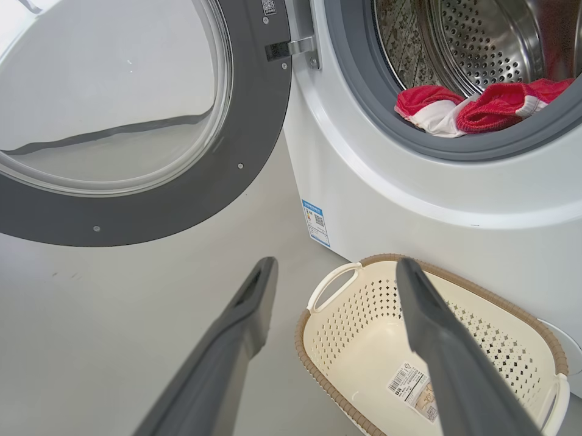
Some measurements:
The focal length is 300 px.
camera to the clothes at (473, 106) distance pls
Give it in millimetres.
357 millimetres
Nearer to camera: the spot at (562, 317), or the basket at (364, 315)?
the spot at (562, 317)
In this image, which is closer: the spot at (541, 286) or the spot at (110, 401)?
the spot at (541, 286)
Judge whether the spot at (178, 100) lies more than 800 millimetres away from the camera.
no
Is the spot at (581, 281) nearer the camera than the spot at (362, 159) is?
yes
300 millimetres — is the spot at (211, 170) closer than that to the camera?
no
